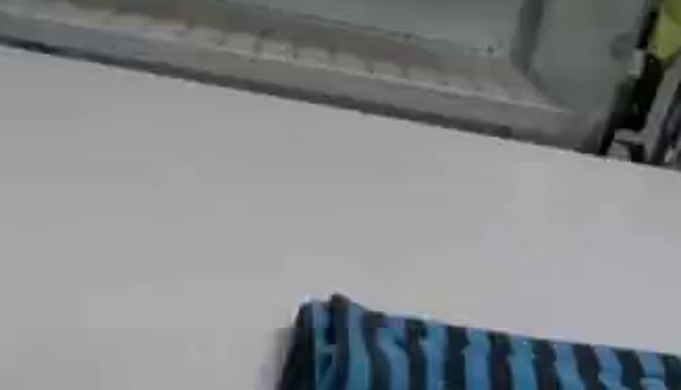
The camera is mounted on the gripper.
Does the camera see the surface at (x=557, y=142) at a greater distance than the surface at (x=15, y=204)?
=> yes
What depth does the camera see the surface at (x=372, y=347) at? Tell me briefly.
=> It's roughly 0.239 meters from the lens.
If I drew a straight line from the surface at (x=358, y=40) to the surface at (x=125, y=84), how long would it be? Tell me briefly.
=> It comes to 0.758 meters.
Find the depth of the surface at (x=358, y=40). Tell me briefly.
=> The camera is 1.265 meters from the surface at (x=358, y=40).
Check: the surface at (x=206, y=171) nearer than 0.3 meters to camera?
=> no
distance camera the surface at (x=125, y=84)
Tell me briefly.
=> The camera is 0.559 meters from the surface at (x=125, y=84).
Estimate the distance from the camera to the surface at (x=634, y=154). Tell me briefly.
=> Looks like 1.265 meters.
